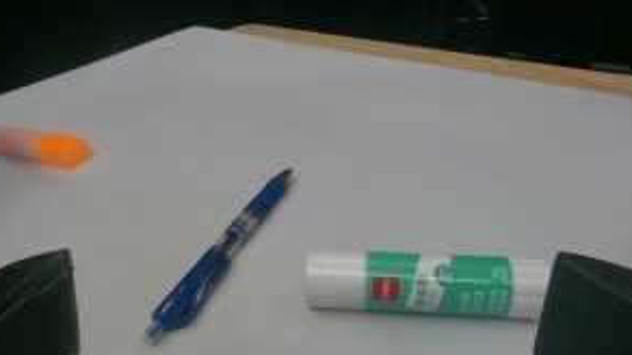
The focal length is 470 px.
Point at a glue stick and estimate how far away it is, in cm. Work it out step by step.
Location: (373, 280)
Edge pixels: (425, 312), (428, 254)
Size in pixels = √((428 − 425)² + (312 − 254)²) = 58 px
Real size ≈ 2.4 cm
Depth = focal length × real size ÷ size in pixels = 470 × 2.4 ÷ 58 = 19.4 cm
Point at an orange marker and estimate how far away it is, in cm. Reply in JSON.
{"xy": [57, 150], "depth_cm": 35.7}
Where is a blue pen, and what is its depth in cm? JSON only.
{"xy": [176, 312], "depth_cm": 21.4}
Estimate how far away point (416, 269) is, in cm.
19.2
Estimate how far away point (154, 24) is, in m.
1.330
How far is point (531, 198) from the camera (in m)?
0.258
